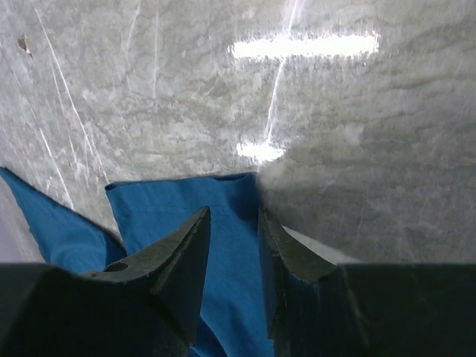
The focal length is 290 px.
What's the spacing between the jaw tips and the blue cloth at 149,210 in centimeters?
Distance is 9.9 cm.
